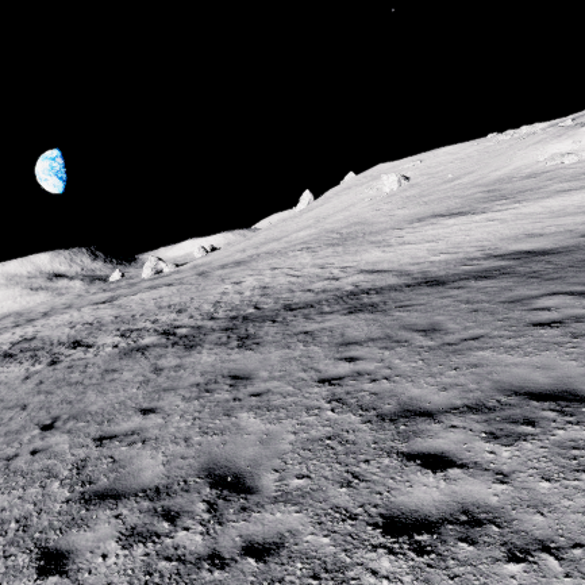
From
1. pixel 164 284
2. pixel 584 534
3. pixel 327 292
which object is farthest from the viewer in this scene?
pixel 164 284

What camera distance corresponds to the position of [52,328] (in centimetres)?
3083

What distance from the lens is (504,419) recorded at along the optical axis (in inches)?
196

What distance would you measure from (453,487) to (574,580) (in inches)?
50.9

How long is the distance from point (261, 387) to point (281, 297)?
435 inches

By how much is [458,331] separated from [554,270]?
5.22 metres

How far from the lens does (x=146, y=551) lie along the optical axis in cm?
410

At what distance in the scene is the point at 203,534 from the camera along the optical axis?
4161mm

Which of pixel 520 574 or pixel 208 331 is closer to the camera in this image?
pixel 520 574

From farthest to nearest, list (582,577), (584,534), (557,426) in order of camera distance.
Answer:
1. (557,426)
2. (584,534)
3. (582,577)

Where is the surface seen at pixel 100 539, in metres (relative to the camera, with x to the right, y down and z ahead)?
(-2.08, 2.70, 4.48)

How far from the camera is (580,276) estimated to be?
10.7 m

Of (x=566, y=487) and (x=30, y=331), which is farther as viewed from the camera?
(x=30, y=331)

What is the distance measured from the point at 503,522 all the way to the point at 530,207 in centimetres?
2587

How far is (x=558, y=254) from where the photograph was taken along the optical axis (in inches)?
552

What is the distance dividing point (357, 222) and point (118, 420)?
38.9m

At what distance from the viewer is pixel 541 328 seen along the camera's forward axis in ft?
25.2

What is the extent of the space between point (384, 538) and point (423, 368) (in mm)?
3990

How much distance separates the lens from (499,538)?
3.25 meters

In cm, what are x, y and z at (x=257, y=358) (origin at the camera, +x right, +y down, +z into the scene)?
(-84, 164, 1029)

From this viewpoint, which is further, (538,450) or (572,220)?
(572,220)

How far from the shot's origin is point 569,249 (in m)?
14.5

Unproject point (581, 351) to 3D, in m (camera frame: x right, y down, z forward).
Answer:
(4.29, 0.91, 6.33)
